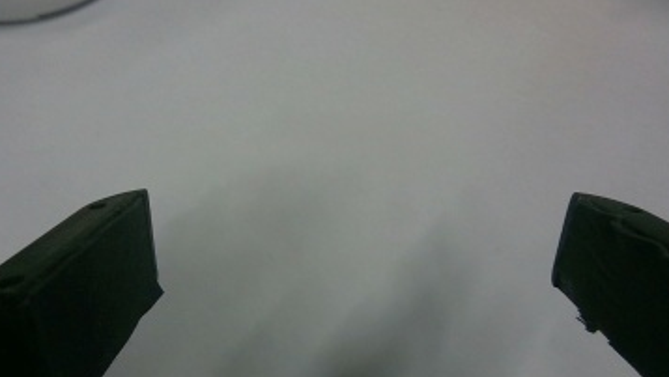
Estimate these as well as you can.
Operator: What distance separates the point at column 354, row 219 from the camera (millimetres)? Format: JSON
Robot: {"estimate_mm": 159}
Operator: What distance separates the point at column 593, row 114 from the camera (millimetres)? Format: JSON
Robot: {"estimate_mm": 207}
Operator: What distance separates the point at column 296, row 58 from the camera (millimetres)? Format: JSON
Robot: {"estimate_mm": 202}
